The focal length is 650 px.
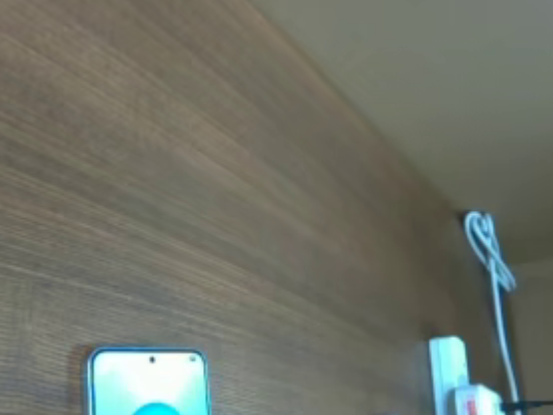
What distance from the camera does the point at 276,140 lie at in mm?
507

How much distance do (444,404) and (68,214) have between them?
1.567ft

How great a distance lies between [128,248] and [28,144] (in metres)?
0.073

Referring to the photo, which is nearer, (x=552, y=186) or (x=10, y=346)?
(x=10, y=346)

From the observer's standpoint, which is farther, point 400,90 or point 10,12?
point 400,90

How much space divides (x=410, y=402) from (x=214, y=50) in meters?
0.365

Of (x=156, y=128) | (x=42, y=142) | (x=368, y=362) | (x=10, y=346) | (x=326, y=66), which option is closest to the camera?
(x=10, y=346)

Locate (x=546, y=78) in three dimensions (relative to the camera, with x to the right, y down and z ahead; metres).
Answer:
(0.259, -0.123, 0.640)

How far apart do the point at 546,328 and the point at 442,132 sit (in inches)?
18.79

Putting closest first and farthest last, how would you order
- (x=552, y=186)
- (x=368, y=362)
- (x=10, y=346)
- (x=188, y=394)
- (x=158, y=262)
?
(x=10, y=346), (x=188, y=394), (x=158, y=262), (x=368, y=362), (x=552, y=186)

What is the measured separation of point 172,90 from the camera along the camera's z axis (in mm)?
407

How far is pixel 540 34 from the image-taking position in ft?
1.912

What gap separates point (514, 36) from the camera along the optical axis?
0.582 m

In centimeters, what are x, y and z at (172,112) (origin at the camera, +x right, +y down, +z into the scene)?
(-6.4, -5.7, 40.0)

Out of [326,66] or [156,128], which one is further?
[326,66]

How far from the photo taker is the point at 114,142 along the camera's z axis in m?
0.348

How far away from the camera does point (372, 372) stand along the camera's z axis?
1.786ft

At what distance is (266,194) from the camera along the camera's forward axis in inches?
18.62

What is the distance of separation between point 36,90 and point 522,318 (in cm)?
92.7

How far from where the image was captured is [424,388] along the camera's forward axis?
25.14 inches

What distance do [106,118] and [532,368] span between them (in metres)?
0.886

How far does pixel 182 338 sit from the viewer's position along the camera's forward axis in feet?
1.150

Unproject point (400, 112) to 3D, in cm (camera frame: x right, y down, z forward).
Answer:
(12.8, -9.7, 68.6)
